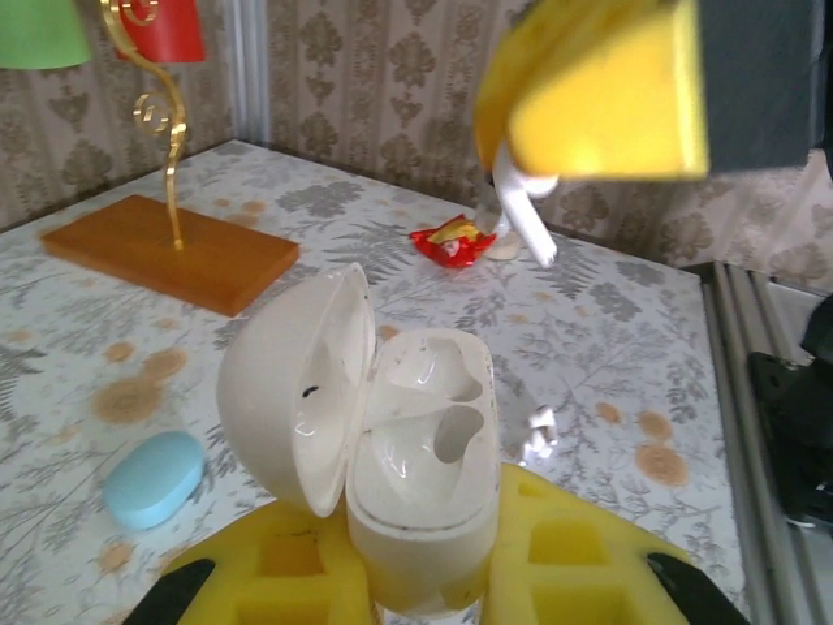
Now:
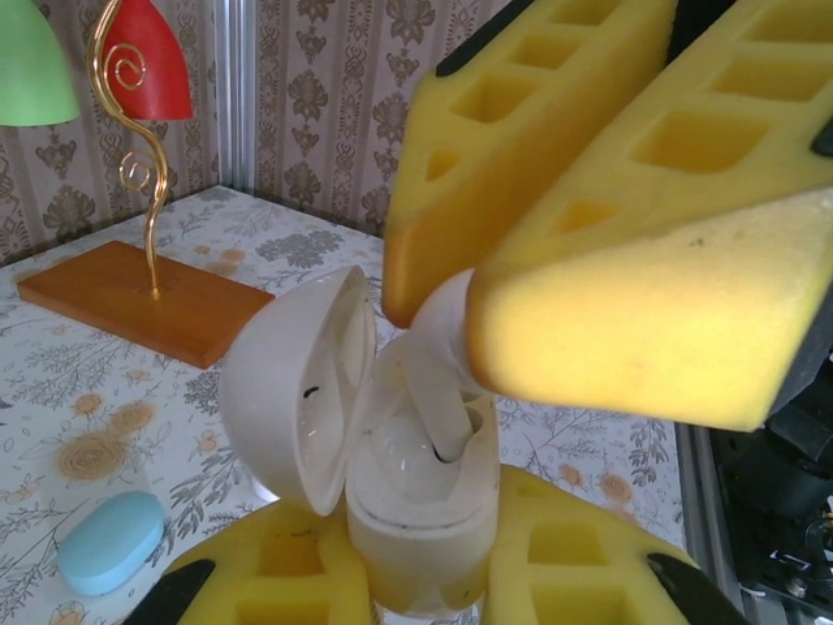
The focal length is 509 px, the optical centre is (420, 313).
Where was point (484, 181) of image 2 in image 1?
out of view
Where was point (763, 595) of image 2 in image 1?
[811, 526]
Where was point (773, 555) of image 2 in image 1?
[821, 487]
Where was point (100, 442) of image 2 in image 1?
[135, 387]
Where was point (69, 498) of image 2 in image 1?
[109, 440]
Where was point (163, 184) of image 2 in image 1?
[180, 128]
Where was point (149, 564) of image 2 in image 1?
[191, 501]
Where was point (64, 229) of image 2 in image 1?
[83, 186]
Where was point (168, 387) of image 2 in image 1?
[197, 334]
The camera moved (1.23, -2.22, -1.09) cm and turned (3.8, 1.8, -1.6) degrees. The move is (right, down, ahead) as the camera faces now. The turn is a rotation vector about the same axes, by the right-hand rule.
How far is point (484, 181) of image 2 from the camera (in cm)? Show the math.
In image 1: out of view, so can't triangulate
Depth by eye ≈ 6.2 cm
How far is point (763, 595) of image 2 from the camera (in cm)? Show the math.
In image 1: (811, 526)
Lens distortion: small
With the camera's turn undone = (811, 526) rotated by (-3.8, -1.8, 1.6) degrees = (791, 572)
Disparity in x = 791 − 763 = 28 px
Pixels from centre = 791 − 420 = 371 px
Depth = (focal length × move right − pixels from centre × move ahead) / disparity = (509 × 1.23 − 371 × (-1.09)) / 28 = (626.07 − (-404.39)) / 28 = 1030.46 / 28 = 36.8 cm
